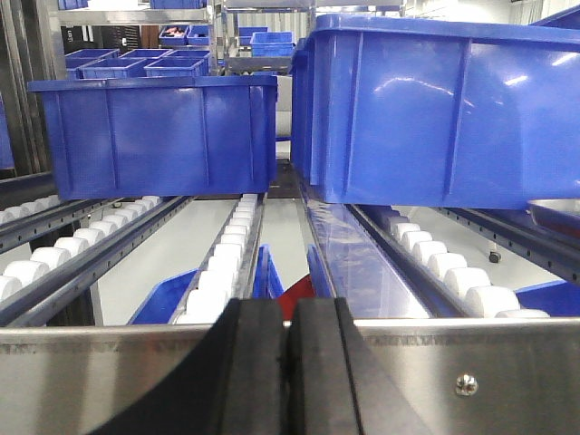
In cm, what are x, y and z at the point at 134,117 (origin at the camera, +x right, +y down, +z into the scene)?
(-20.2, -11.2, 62.7)

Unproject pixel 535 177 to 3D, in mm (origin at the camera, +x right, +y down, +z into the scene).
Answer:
(260, -21, 459)

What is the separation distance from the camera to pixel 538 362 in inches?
6.23

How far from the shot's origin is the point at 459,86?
42.8 cm

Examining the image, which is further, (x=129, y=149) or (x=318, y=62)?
(x=129, y=149)

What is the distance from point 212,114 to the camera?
0.64m

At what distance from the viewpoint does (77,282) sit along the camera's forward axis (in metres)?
0.36

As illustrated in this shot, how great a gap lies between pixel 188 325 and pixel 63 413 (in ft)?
0.17

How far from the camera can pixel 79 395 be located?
16.3cm

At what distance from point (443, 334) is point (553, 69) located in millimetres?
380

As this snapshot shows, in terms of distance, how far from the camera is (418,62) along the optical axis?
417 mm

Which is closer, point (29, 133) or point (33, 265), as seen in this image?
point (33, 265)

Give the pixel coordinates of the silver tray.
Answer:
[555, 211]

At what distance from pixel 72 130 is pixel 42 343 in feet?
1.76

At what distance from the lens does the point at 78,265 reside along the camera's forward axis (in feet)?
1.27

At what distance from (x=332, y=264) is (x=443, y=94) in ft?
0.73

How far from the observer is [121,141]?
2.084 feet

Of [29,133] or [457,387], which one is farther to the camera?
[29,133]
